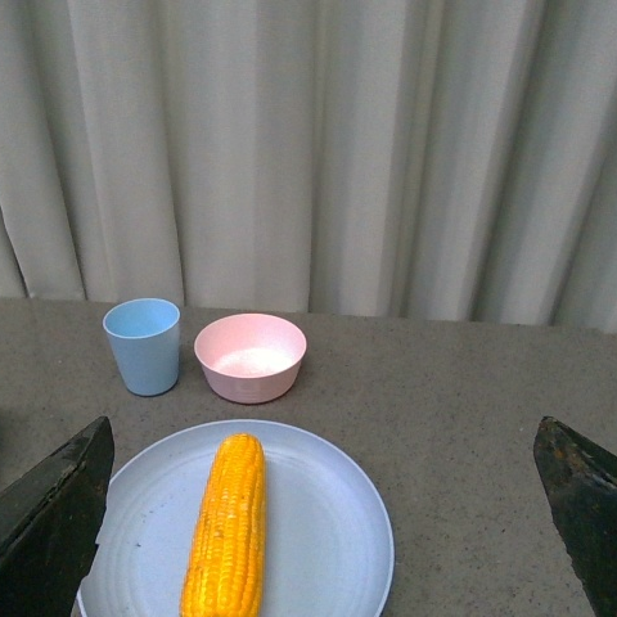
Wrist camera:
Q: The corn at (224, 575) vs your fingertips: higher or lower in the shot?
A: Lower.
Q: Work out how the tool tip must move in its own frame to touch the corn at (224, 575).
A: Left by 3.8 cm; down by 23.0 cm; forward by 11.8 cm.
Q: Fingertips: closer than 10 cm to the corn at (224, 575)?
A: No.
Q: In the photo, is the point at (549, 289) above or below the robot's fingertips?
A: Above.
